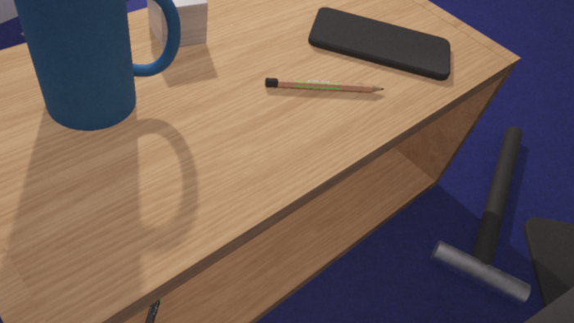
Comparing the spot at pixel (270,242) and the mug seen at (86,37), the more distant object is the spot at pixel (270,242).
Looking through the camera, the spot at pixel (295,98) is about four hundred ten millimetres away.
From the mug seen at (86,37) to the hammer seen at (490,231) it is five hundred sixteen millimetres.
